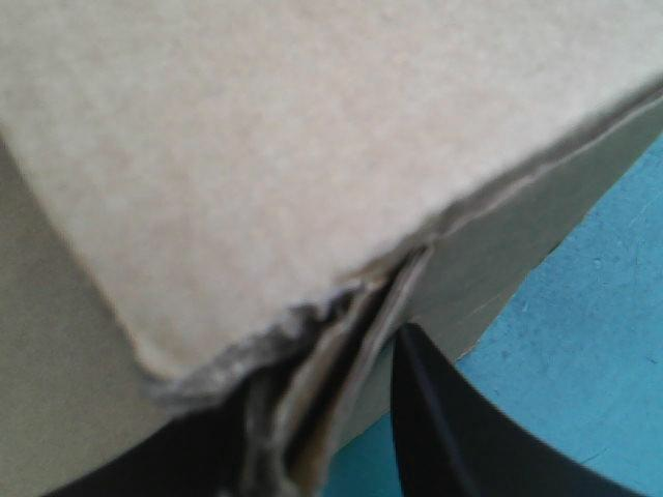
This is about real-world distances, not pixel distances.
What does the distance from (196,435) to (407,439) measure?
0.044 meters

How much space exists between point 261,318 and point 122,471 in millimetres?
26

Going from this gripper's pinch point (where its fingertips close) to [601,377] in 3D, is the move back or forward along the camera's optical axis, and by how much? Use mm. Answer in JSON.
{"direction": "forward", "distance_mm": 111}

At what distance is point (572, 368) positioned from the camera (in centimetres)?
23.6

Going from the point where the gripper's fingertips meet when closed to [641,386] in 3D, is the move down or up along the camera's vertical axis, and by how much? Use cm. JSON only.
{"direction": "down", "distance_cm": 4.0}

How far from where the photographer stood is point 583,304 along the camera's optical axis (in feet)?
0.816

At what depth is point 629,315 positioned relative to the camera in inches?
9.64

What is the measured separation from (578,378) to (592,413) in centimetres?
1.5

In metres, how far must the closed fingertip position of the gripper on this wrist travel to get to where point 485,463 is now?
0.059

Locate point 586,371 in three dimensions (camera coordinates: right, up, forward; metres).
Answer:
(0.116, -0.067, 0.235)

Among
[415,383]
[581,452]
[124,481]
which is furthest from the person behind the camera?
[581,452]

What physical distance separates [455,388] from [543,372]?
0.558 feet

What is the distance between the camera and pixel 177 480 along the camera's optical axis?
0.202ft

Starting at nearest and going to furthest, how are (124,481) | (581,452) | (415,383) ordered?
1. (124,481)
2. (415,383)
3. (581,452)

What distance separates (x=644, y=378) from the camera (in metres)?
0.232

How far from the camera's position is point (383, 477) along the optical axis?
8.64 inches

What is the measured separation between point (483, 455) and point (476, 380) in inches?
6.97

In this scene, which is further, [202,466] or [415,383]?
[415,383]

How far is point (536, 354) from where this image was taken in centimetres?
23.9

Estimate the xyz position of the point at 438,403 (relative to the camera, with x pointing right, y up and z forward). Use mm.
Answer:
(18, -29, 84)

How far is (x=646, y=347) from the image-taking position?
0.237 m

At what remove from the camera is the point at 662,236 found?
10.22 inches

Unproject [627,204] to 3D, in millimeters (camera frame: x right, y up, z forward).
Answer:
(155, 11, 270)

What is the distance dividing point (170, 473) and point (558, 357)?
0.712ft

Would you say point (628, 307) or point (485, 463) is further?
point (628, 307)

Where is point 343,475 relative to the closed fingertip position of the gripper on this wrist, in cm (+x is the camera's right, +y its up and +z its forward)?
(0.4, -7.6, 9.9)

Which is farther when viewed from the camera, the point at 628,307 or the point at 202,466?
the point at 628,307
